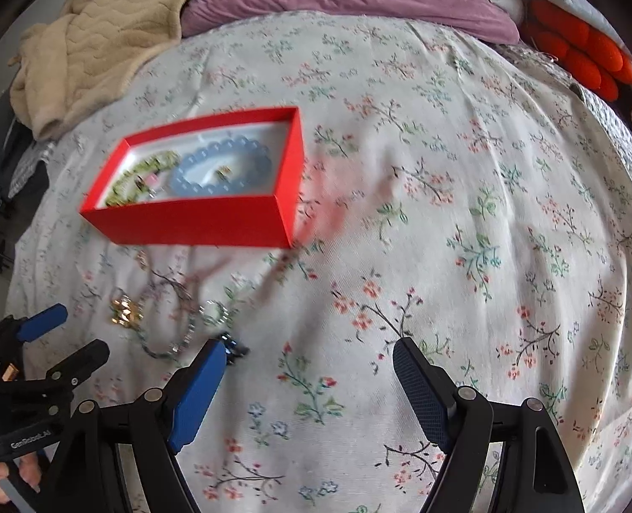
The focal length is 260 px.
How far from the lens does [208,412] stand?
0.137 metres

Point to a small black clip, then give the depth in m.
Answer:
(233, 348), 0.153 m

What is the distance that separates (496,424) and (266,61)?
0.411m

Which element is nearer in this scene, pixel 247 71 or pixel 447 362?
pixel 447 362

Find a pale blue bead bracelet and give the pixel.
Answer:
[221, 166]

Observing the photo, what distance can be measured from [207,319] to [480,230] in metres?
0.211

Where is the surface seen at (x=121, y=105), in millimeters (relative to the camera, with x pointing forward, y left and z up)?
(308, 344, 281)

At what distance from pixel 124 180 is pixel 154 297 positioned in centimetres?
11.2

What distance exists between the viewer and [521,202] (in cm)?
17.8

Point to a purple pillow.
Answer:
(351,2)

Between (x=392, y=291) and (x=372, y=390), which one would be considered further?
(x=392, y=291)

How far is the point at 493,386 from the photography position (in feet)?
0.400

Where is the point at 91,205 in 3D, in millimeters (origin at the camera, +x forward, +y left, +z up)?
(161, 194, 49)

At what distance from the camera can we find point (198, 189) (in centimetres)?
16.2

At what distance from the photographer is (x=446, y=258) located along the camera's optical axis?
0.164 m

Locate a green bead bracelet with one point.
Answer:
(142,170)

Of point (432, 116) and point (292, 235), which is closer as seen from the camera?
point (292, 235)

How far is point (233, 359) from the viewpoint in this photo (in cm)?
15.2

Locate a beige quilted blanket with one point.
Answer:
[98,32]

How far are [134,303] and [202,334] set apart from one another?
7.6 cm

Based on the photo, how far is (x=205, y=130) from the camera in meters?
0.190

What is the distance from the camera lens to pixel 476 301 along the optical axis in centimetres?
14.9

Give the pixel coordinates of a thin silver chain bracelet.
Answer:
(169, 326)
